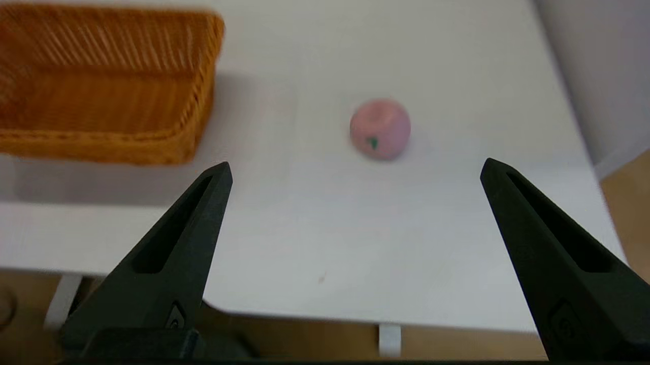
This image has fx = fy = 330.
**Where along the depth axis is pixel x=575, y=336, counting from the camera? (Unit: mm)**
From the viewpoint of this photo, pixel x=575, y=336 is 73 mm away.

**How far into the scene is pixel x=238, y=261, counting from the camera? (Unit: mm)**
Measured from the camera, pixel x=238, y=261 is 332 mm away.

**From the camera, how far is pixel x=284, y=234? (Unit: mm)**
In this image, the depth of pixel x=284, y=234 is roughly 349 mm.

**Is pixel x=387, y=309 or is pixel x=529, y=274 the farther one from the camera?**
Seen from the camera, of pixel x=387, y=309 and pixel x=529, y=274 the further one is pixel x=387, y=309.

**Looking at this photo, what's the depth of pixel x=206, y=148? (Unit: mm)**
In this image, the depth of pixel x=206, y=148 is roughly 404 mm.

